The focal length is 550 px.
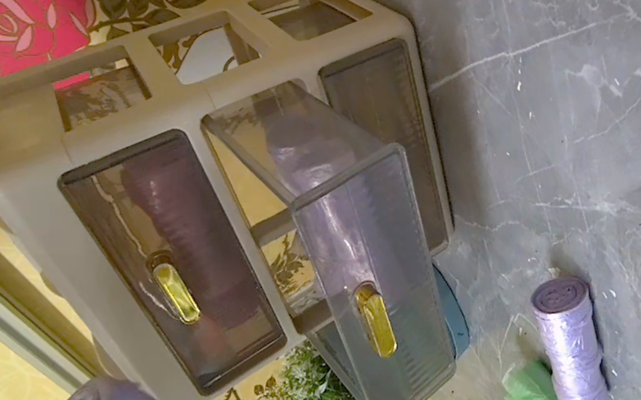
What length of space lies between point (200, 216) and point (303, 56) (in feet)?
0.375

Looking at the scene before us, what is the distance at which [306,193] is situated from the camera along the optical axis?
0.278m

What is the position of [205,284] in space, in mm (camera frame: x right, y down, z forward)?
(-70, 52, 416)

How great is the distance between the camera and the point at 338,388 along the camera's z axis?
1.877 ft

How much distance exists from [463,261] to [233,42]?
10.32 inches

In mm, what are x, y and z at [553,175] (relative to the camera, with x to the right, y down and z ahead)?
(140, -13, 310)

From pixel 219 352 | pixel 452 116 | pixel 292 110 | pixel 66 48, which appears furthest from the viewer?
pixel 66 48

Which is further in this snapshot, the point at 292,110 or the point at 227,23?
the point at 227,23

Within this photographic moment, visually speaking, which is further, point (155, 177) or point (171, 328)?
point (171, 328)

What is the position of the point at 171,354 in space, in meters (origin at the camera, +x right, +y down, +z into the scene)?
(-0.092, 0.097, 0.429)

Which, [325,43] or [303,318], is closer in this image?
[325,43]

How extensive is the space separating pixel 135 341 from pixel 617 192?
12.48 inches

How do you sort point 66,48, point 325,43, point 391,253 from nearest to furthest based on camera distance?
point 391,253 < point 325,43 < point 66,48

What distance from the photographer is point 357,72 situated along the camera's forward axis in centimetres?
38.2

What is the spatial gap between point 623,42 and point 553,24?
4.4cm

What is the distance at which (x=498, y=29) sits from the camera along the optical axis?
29.9 centimetres

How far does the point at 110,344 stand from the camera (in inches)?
16.10

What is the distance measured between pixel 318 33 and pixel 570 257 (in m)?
0.226

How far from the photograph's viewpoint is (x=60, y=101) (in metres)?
0.415

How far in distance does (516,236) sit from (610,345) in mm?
98

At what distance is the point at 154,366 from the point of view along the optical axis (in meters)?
0.428

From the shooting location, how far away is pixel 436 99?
1.353 feet

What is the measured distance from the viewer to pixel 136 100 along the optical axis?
393mm
